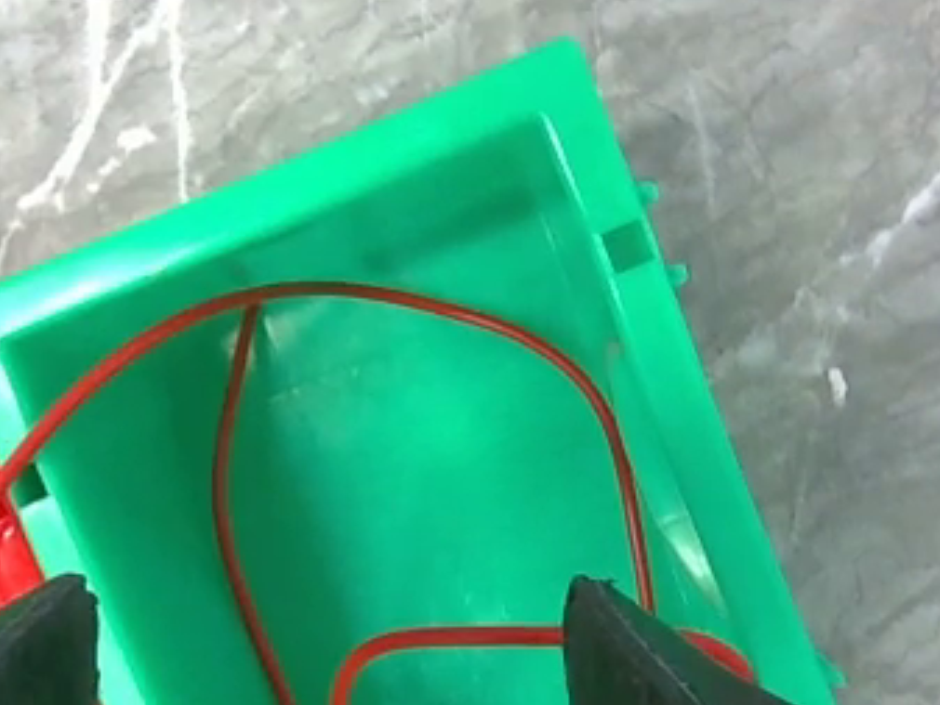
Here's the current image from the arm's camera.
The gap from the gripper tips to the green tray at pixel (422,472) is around 12 centimetres.
